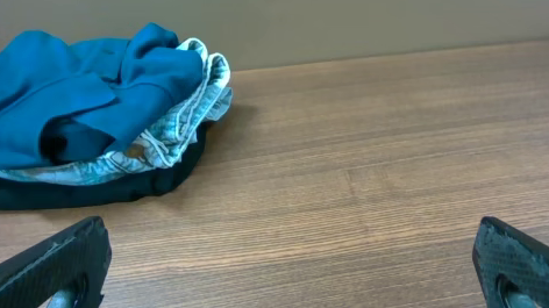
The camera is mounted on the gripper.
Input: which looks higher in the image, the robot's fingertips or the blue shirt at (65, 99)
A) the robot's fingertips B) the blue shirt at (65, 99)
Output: B)
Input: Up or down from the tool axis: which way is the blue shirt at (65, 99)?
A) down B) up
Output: A)
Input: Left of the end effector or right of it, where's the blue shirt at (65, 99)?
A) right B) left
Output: B)
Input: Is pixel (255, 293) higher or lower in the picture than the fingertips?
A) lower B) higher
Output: A)
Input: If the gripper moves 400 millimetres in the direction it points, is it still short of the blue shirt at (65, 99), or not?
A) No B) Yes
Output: A)
